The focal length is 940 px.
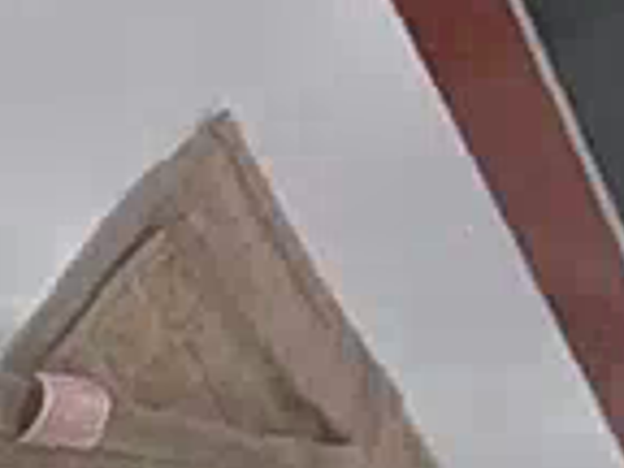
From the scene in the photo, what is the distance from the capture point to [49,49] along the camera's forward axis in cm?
31.7

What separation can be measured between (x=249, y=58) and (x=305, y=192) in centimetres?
6.7

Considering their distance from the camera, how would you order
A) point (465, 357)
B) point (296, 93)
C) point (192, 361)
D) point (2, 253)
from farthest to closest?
point (465, 357)
point (296, 93)
point (192, 361)
point (2, 253)

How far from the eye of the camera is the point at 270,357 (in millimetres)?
388

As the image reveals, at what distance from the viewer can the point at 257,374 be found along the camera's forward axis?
38.0 centimetres

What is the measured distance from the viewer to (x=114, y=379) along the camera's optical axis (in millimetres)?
317

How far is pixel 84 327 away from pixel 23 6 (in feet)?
0.365

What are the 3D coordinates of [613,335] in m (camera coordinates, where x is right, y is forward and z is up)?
(0.994, 3.327, -0.329)

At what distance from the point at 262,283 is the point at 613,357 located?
3.089m

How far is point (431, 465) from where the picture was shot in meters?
0.476

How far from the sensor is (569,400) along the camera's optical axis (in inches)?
25.45

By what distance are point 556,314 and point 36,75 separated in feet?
9.187

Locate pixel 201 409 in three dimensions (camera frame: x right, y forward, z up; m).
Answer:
(-0.041, 0.351, -0.063)

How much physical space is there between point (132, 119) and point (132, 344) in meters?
0.084

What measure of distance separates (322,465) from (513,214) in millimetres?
2525

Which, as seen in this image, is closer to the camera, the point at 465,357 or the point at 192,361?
the point at 192,361

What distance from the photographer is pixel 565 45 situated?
11.329 feet

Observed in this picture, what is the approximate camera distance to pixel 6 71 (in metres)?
0.300

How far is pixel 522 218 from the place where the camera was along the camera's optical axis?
2875mm

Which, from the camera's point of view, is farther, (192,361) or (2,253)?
(192,361)

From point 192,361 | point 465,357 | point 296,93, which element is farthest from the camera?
point 465,357

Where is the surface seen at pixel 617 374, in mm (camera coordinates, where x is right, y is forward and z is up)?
(998, 3309, -455)

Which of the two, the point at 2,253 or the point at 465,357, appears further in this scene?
the point at 465,357
